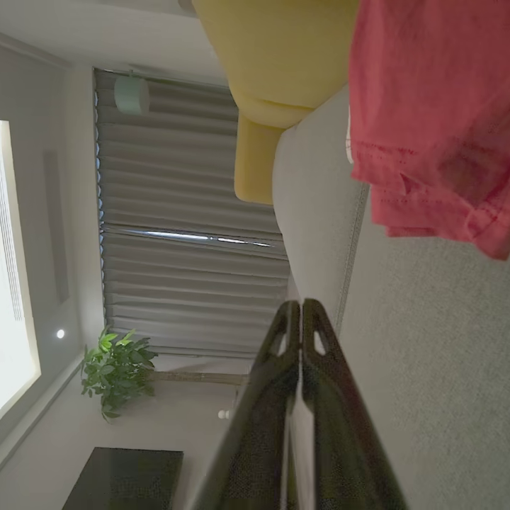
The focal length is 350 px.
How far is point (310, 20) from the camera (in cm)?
51.1
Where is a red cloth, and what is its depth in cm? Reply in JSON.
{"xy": [481, 83], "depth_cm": 12.4}
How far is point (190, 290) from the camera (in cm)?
389.6
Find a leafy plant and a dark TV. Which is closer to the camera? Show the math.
Leafy plant: pixel (118, 367), depth ≈ 319.2 cm
Dark TV: pixel (128, 477), depth ≈ 253.9 cm
Depths: 253.9 < 319.2
Closer to the camera: dark TV
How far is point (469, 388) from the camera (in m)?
0.181
